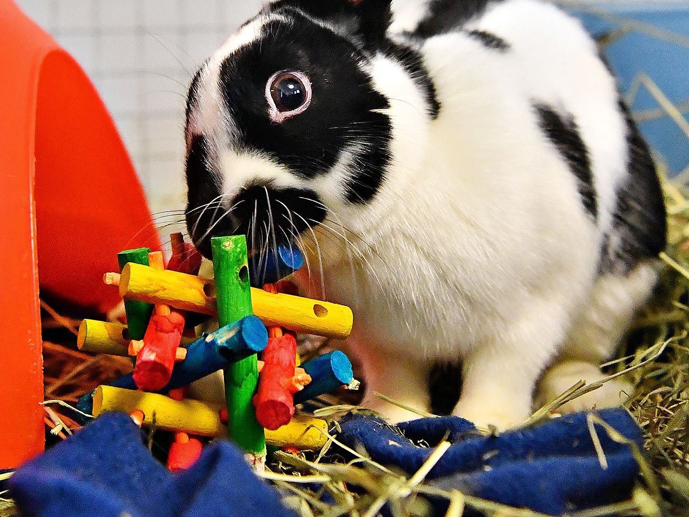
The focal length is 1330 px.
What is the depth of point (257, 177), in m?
0.535
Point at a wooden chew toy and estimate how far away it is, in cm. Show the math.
Position in the image: (216, 349)
Endpoints: (84, 322), (348, 382)
Span in the image = sqrt((348 - 84)^2 + (382 - 322)^2) = 271 px
True span ≈ 10.7 cm
Distance = focal length * true span / span in the image = 1330 * 10.7 / 271 = 52.5 cm
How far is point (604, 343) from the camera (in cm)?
68.2
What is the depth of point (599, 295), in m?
0.671
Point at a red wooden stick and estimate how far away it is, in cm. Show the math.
Position in the image: (276, 380)
Endpoints: (270, 429), (280, 328)
Span in the image = sqrt((280 - 270)^2 + (429 - 328)^2) = 101 px
True span ≈ 3.9 cm
Distance = focal length * true span / span in the image = 1330 * 3.9 / 101 = 51.4 cm
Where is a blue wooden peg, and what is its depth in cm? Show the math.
Position in the image: (325, 375)
Endpoints: (293, 401), (347, 357)
Span in the image = sqrt((347 - 293)^2 + (401 - 357)^2) = 70 px
True span ≈ 2.7 cm
Distance = focal length * true span / span in the image = 1330 * 2.7 / 70 = 51.3 cm
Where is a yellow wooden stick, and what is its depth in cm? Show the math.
Position in the image: (202, 417)
Endpoints: (93, 397), (326, 437)
Span in the image = sqrt((326 - 93)^2 + (437 - 397)^2) = 236 px
True span ≈ 9.6 cm
Distance = focal length * true span / span in the image = 1330 * 9.6 / 236 = 54.1 cm
